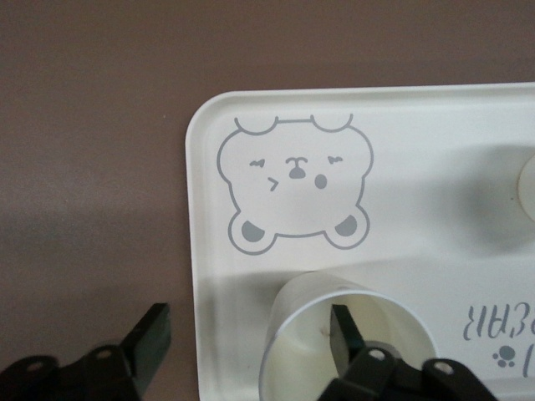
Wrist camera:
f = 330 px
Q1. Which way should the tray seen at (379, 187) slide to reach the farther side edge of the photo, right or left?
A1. left

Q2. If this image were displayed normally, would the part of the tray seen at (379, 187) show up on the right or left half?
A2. right

